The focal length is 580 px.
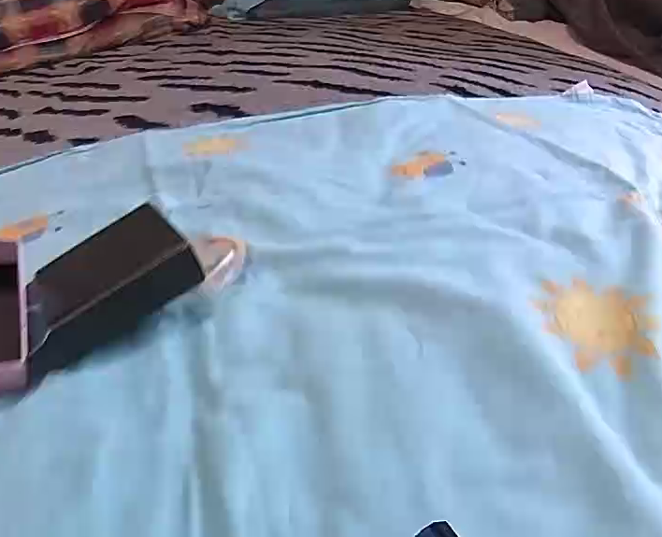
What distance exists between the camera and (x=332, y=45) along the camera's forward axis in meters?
1.001

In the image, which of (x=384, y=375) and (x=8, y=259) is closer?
(x=384, y=375)

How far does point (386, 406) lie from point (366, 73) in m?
0.629

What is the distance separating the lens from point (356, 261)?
0.284 m

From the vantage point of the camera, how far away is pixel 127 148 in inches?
19.57

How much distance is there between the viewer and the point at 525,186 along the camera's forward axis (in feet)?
1.229

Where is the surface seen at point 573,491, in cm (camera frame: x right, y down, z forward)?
(7.8, 6.2, 15.6)

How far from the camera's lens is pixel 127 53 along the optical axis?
1193 millimetres

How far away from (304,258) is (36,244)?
0.186 metres

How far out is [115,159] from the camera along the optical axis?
0.476 meters

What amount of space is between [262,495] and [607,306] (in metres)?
0.173

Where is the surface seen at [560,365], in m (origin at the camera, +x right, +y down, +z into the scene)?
(0.087, 0.032, 0.201)

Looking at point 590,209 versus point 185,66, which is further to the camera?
point 185,66

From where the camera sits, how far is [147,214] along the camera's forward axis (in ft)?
0.898

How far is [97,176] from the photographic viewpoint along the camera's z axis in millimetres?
446

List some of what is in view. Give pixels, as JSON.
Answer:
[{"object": "clear wrapper", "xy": [225, 262]}]

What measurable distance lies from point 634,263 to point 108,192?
35.3cm
